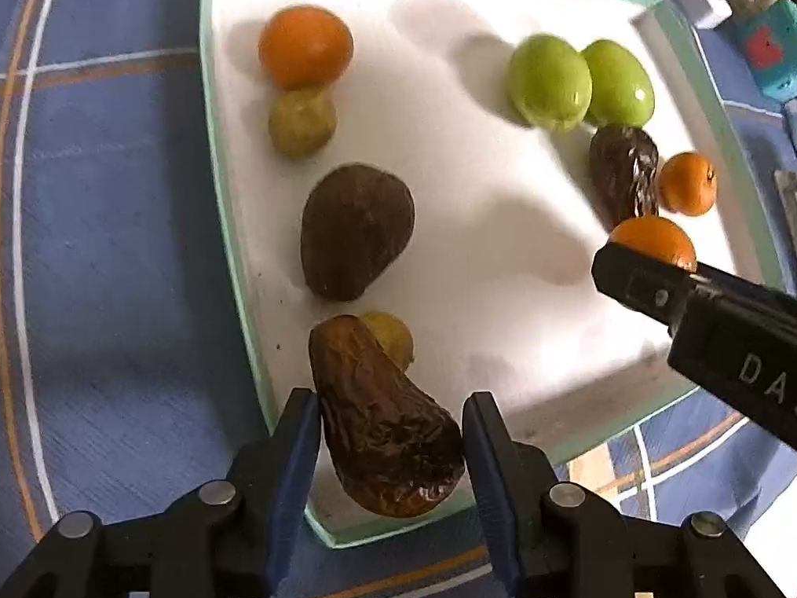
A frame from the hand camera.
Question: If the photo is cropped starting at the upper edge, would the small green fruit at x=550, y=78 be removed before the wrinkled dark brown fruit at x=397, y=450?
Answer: Yes

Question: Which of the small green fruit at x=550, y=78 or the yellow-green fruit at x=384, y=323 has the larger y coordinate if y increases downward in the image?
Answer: The yellow-green fruit

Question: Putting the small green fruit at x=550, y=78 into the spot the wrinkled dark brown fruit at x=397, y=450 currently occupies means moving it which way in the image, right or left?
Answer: Left

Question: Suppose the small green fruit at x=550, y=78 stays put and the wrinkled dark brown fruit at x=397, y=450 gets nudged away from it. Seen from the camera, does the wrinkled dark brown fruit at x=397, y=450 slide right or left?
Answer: Left

